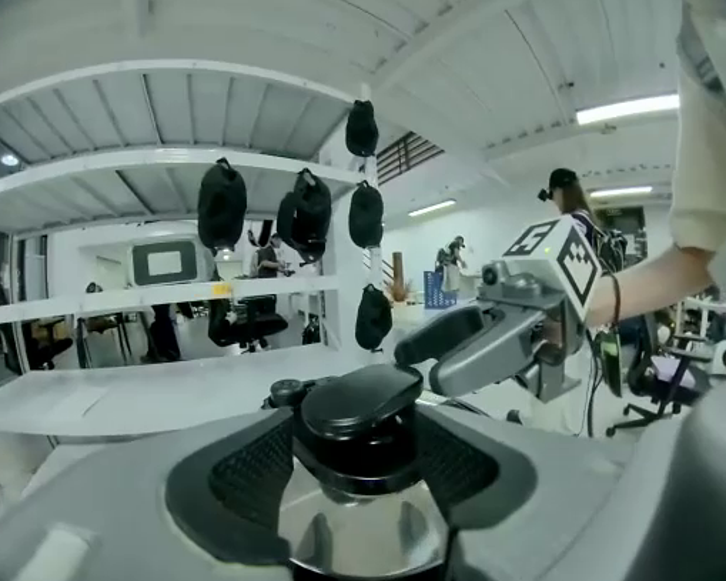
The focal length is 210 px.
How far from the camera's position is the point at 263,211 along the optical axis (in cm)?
110.9

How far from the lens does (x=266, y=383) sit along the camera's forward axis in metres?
0.79

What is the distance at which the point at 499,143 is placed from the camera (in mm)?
2535

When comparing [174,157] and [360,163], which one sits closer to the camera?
[174,157]

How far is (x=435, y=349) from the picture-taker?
0.673 feet

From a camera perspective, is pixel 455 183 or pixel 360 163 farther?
pixel 455 183

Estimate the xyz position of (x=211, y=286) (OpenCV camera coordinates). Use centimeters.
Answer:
(-44.2, -1.7, 55.3)

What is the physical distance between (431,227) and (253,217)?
451.6cm

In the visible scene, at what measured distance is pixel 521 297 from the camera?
15.8 centimetres

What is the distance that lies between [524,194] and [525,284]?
4.72 metres

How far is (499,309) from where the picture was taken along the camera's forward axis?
0.17 meters

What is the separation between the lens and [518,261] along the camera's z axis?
0.17 m

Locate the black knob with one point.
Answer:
(354, 420)

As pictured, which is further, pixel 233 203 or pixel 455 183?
pixel 455 183

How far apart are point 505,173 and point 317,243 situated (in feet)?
13.78

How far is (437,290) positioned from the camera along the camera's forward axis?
1643 millimetres

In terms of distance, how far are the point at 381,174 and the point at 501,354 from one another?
514.2 cm

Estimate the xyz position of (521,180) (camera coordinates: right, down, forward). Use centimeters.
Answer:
(301.1, -212.3, 338.5)
